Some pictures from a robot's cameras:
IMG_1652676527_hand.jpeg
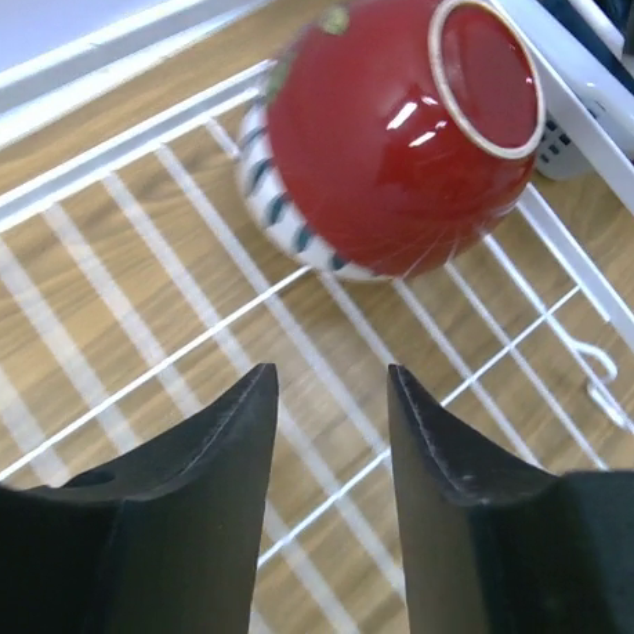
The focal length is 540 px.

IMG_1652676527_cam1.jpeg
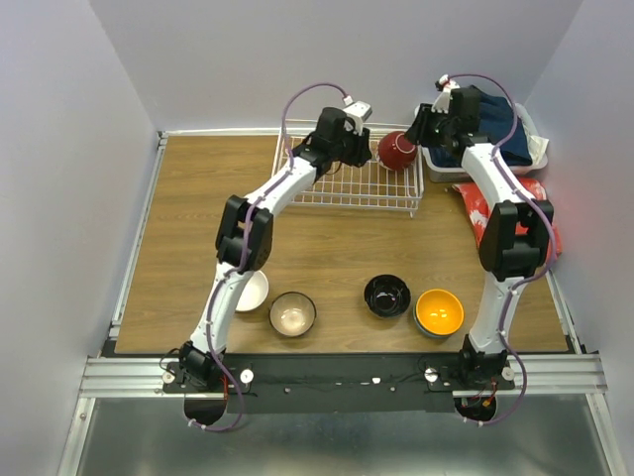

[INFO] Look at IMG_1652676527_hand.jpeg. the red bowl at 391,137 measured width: 11.9 centimetres
